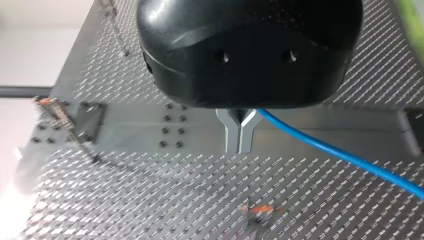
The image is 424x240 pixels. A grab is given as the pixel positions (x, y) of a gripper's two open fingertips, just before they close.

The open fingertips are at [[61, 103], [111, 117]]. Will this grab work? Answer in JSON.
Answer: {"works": false, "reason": "slips"}

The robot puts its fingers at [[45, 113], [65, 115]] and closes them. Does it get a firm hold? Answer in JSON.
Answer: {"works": false, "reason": "too_narrow"}

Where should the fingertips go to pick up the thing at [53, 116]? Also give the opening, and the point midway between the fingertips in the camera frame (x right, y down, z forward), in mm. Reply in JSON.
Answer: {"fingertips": [[43, 130], [67, 99]], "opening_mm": 60, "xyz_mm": [-234, -22, 449]}

